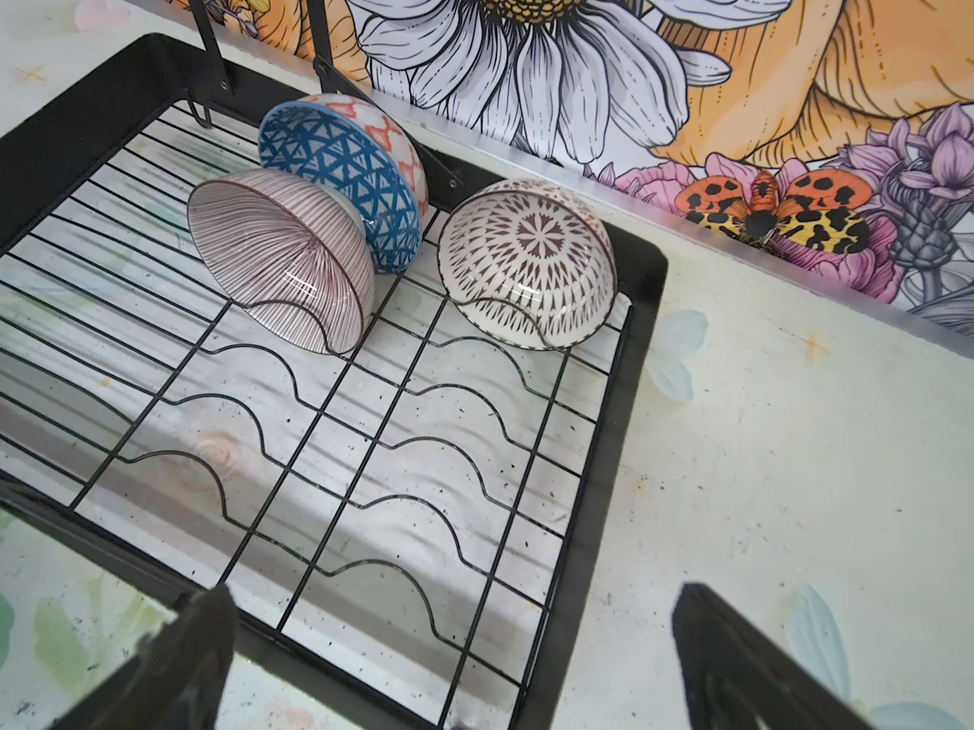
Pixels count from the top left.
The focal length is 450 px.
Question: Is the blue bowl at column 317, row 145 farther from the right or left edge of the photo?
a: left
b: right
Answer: b

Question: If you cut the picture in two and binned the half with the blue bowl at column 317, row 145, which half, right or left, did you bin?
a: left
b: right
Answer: a

